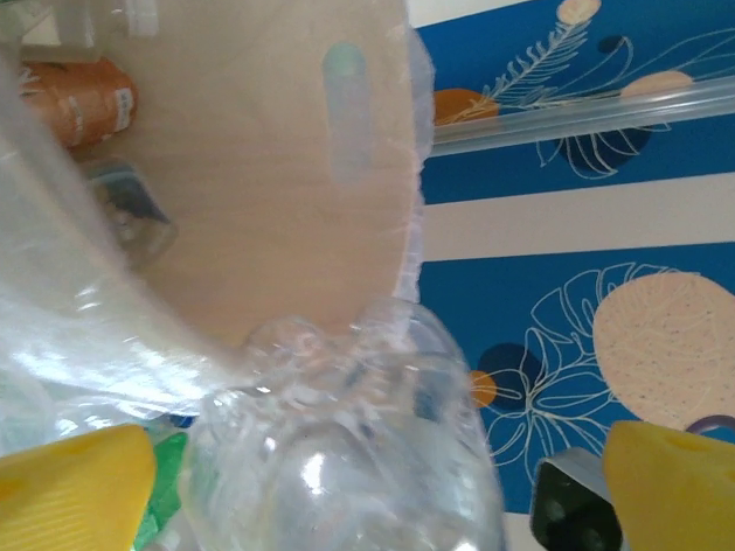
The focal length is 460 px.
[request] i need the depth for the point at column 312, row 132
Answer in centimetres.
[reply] 29.1 centimetres
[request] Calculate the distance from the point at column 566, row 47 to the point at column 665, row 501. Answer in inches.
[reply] 28.2 inches
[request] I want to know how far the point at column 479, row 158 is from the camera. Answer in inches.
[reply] 33.7 inches
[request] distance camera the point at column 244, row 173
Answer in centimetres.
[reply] 30.2 centimetres
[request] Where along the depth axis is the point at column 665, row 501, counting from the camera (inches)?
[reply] 2.9 inches
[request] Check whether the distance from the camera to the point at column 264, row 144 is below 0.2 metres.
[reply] no
